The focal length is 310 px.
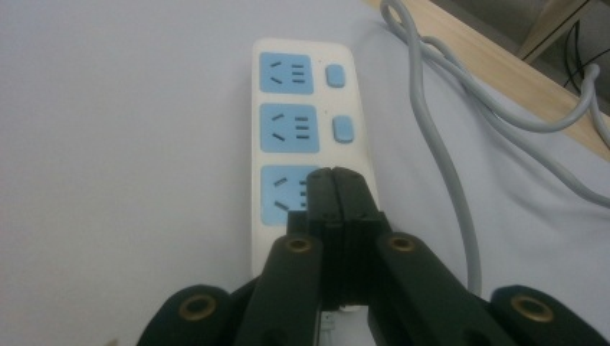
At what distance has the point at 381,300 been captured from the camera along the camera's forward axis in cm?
7.0

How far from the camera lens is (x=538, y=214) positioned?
23.1cm

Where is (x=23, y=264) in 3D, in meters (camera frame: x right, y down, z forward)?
(-0.141, 0.046, 0.157)

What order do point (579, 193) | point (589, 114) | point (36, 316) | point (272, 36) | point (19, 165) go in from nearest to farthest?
point (36, 316) → point (19, 165) → point (579, 193) → point (272, 36) → point (589, 114)

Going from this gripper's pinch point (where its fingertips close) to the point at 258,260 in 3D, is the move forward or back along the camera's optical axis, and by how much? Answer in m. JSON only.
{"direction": "forward", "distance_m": 0.039}

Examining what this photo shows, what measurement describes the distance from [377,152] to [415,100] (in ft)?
0.23

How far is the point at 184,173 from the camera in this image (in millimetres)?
192

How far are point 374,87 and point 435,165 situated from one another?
78 mm

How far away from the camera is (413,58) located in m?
0.18

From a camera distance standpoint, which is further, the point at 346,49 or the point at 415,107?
the point at 346,49

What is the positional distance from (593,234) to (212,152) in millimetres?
284

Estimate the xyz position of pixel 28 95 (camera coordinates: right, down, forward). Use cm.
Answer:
(-17.3, -4.8, 19.4)

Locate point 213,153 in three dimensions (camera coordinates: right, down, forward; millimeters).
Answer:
(-59, -12, 202)

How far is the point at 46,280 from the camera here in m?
0.16

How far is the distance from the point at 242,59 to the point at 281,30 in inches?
1.85

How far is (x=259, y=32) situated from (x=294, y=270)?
235 mm

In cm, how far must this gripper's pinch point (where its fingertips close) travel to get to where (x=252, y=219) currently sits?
6.1

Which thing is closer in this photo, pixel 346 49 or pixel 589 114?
pixel 346 49

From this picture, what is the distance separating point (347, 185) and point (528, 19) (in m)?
2.03

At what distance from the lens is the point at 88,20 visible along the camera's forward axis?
0.23m

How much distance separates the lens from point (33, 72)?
0.20 m

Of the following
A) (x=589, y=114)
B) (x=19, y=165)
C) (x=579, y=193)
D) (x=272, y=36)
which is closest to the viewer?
(x=19, y=165)

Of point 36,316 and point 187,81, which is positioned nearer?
point 36,316

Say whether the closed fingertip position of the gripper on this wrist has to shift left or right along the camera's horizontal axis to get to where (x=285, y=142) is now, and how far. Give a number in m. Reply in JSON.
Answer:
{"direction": "left", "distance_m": 0.020}

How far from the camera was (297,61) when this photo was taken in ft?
0.68

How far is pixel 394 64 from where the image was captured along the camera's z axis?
269 mm

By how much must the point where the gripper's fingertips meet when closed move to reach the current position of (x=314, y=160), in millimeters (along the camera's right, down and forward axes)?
(-3, -13, 66)
